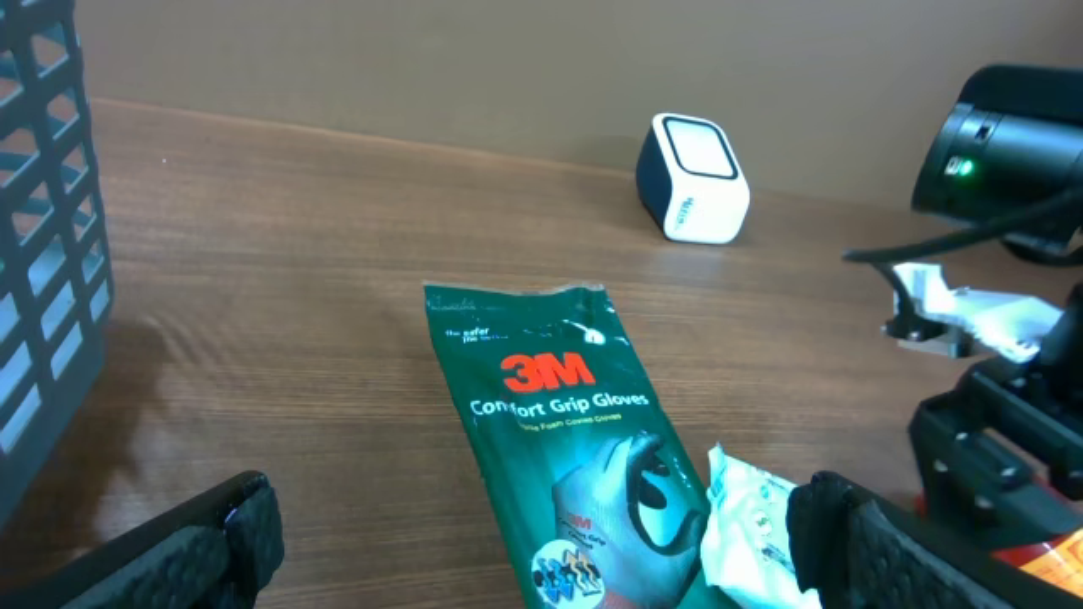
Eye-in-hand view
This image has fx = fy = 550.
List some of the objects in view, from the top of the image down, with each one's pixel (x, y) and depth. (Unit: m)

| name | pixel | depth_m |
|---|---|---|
| small white speaker | [691, 181] | 0.522 |
| gray plastic basket | [56, 285] | 0.216 |
| green glove package | [598, 501] | 0.271 |
| white plastic packet | [745, 554] | 0.247 |

